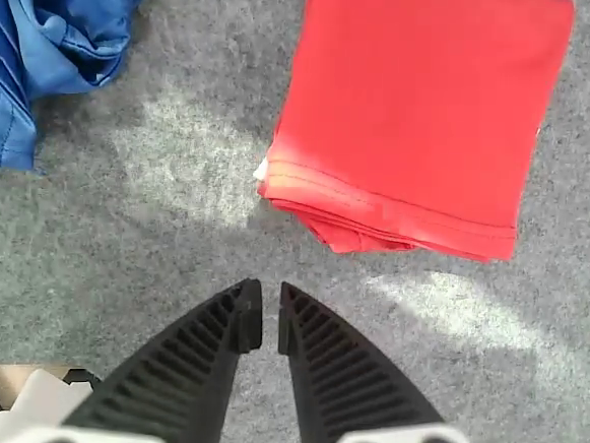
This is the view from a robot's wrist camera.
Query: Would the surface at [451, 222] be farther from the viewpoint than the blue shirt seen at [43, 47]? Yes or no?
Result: yes
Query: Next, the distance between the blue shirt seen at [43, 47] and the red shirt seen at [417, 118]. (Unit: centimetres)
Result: 17.9 centimetres
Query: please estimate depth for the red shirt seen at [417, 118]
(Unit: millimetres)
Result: 234 millimetres
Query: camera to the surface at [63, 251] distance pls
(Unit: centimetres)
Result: 24.7 centimetres
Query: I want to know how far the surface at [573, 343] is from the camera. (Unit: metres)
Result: 0.351 metres
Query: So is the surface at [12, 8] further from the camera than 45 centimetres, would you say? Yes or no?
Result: no
